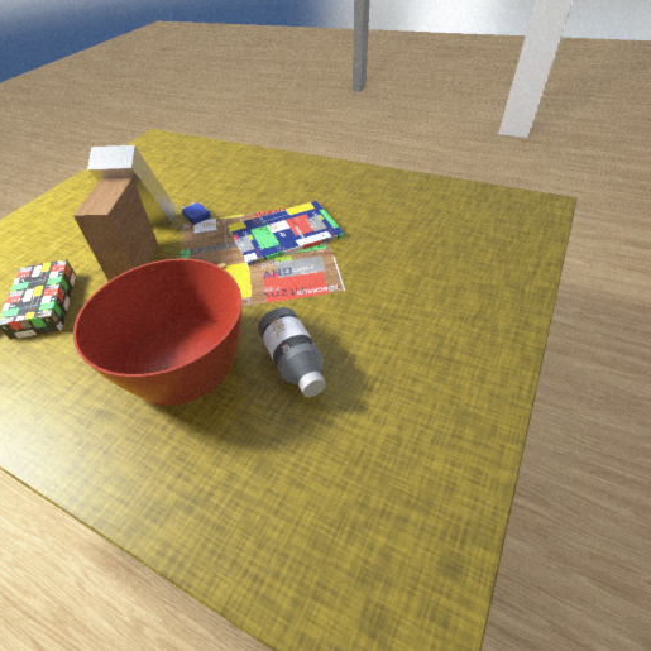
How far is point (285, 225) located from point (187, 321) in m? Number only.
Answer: 0.27
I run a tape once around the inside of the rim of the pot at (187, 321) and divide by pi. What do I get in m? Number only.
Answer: 0.20
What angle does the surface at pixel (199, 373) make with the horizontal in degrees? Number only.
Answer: 76
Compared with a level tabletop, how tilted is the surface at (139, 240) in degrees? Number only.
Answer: 90
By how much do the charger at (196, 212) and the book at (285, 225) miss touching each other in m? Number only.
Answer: 0.06
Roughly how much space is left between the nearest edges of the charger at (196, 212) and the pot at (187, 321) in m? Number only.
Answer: 0.25
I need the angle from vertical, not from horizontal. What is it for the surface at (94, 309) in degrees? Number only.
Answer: 11
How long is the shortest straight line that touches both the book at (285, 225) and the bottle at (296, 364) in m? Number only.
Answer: 0.18
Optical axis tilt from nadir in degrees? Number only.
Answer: 44
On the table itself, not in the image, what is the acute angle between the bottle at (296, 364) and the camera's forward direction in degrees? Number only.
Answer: 24
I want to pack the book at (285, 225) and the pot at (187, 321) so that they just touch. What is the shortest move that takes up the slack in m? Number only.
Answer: 0.13
